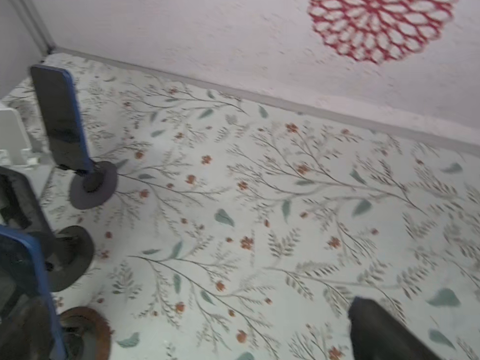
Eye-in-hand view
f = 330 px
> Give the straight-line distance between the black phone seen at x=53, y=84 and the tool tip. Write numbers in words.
three hundred ninety-eight millimetres
